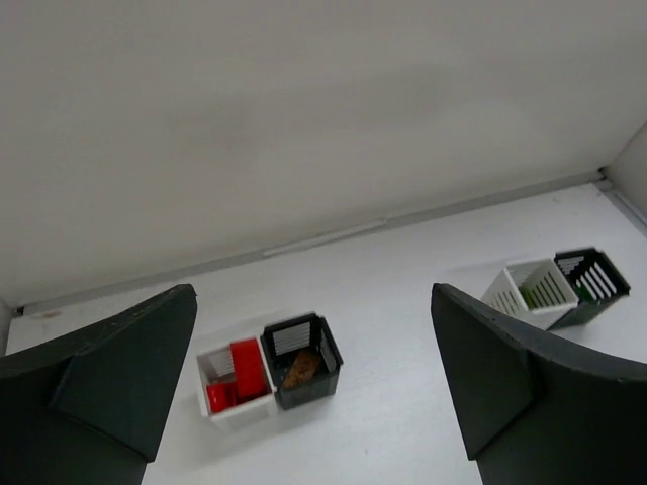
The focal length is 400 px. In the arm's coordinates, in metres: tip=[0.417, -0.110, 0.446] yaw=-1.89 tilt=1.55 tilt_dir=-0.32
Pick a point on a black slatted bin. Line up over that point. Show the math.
Black slatted bin: at (306, 332)
Spot straight below the gripper: (308, 475)
Gap right in the image ≈ -0.006 m
Gap up in the image ≈ 0.161 m
Image right, in the arm's axes = (cos(yaw), sin(yaw)) = (cos(-1.89), sin(-1.89)) = (-0.314, -0.949)
Image up, in the arm's axes = (-sin(yaw), cos(yaw)) = (0.949, -0.314)
Move = gap right × image right + gap up × image up = -0.006 × (-0.314, -0.949) + 0.161 × (0.949, -0.314) = (0.155, -0.045) m
Goal = tip + move = (0.417, -0.110) + (0.155, -0.045) = (0.572, -0.155) m
Distance to move = √(0.155² + (-0.045)²) = 0.161 m
Lined up before the move (within 0.02 m)? 0.161 ≥ 0.02, so no
